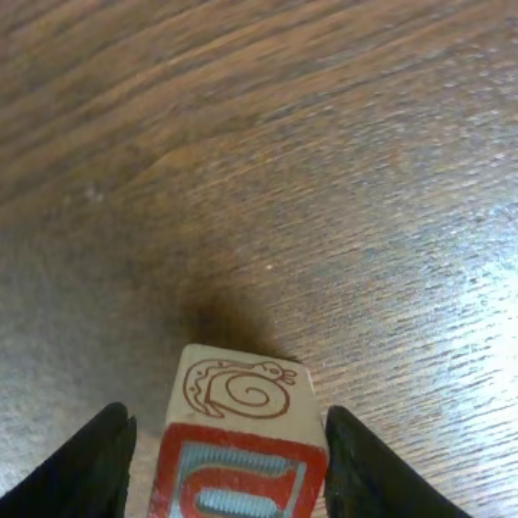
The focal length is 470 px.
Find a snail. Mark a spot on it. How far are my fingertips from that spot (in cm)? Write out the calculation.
Where the fingertips would meet: pixel (223, 428), depth ≈ 9.5 cm
Snail: pixel (233, 387), depth ≈ 9.7 cm
Ahead = object depth − fingertip depth = 9.7 − 9.5 = 0.2 cm
Right of the fingertips ≈ 0.2 cm
Down from the fingertips ≈ -0.8 cm
Distance = √(ahead² + right² + down²) = √(0.2² + 0.2² + (-0.8)²) = 0.8 cm
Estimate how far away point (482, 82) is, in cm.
9.5
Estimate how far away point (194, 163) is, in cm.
10.1
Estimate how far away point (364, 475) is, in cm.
6.8
